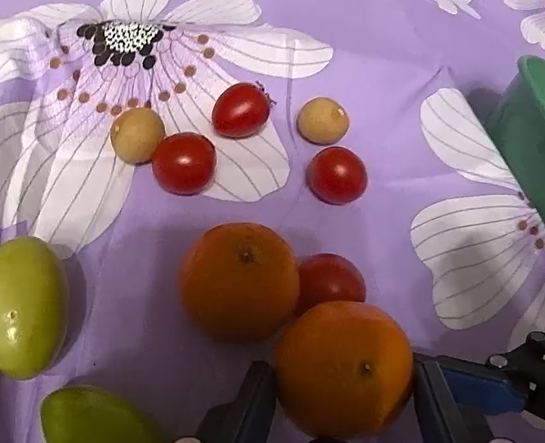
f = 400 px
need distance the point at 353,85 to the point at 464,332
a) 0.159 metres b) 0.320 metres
a) 0.159 metres
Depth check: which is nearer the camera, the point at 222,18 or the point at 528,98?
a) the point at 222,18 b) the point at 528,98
b) the point at 528,98
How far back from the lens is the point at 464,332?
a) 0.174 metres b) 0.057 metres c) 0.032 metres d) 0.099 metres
a) 0.174 metres
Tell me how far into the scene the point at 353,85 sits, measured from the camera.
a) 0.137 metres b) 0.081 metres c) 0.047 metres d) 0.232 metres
d) 0.232 metres
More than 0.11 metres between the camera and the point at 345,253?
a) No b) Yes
b) Yes
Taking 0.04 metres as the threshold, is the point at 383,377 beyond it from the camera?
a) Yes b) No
a) Yes
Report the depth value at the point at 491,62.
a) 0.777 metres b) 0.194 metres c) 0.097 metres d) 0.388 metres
d) 0.388 metres
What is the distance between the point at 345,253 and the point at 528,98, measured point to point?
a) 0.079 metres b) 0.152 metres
b) 0.152 metres
